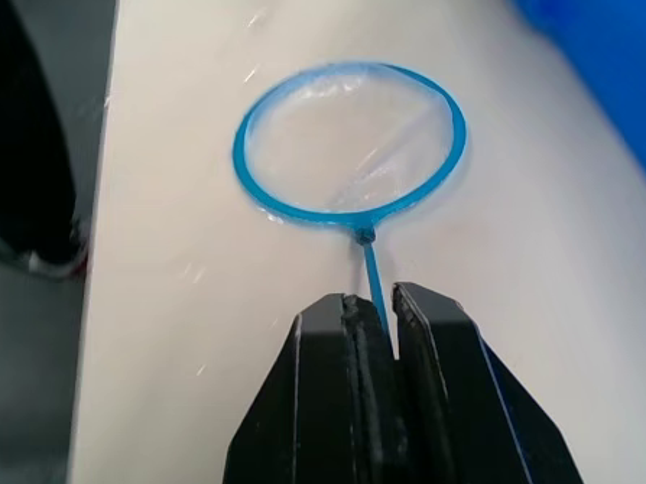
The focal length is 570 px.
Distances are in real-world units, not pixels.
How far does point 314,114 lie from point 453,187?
57 mm

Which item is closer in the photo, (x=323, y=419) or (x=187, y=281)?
(x=323, y=419)

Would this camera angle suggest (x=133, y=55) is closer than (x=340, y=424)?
No

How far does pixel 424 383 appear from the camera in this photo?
0.07m

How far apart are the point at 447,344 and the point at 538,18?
17.4cm

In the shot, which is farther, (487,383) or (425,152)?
(425,152)

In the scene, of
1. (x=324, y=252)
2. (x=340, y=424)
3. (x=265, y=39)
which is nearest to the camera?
(x=340, y=424)

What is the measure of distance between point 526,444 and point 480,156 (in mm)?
128

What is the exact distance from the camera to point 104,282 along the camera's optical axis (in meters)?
0.17

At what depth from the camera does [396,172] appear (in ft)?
0.57

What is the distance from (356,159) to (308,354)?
119 mm

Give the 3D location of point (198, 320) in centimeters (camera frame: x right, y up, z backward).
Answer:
(-3.4, -2.1, -15.5)

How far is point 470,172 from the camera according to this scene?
172mm

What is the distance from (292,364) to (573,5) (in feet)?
0.56

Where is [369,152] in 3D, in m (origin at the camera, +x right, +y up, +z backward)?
(0.015, 0.029, -0.182)

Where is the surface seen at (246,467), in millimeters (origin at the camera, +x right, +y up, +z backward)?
(-8, -24, -61)

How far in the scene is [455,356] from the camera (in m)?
0.07

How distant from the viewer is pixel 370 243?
0.16m

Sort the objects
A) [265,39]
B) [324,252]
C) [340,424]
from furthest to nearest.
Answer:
[265,39] → [324,252] → [340,424]

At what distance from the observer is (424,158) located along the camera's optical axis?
0.579 feet

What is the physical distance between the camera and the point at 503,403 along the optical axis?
0.208 feet

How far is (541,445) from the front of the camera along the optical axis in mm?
61

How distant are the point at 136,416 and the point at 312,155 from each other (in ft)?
0.31
